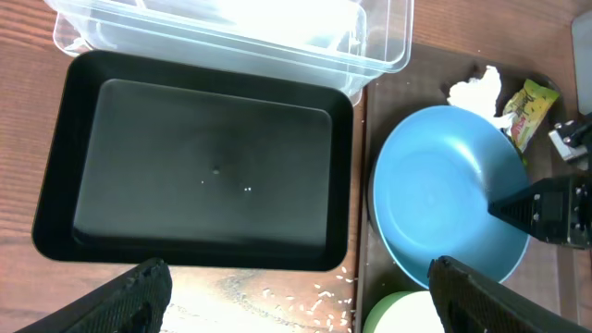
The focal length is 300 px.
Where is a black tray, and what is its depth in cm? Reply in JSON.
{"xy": [198, 171], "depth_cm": 30.9}
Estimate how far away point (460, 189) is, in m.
0.370
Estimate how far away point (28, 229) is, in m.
0.272
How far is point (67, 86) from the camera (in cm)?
25.9
